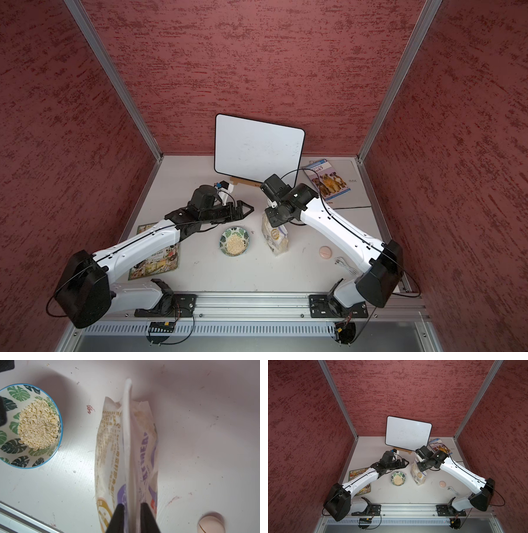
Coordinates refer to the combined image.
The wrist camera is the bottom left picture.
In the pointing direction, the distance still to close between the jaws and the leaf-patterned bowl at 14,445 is 15 centimetres.
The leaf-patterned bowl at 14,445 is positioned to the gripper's left.
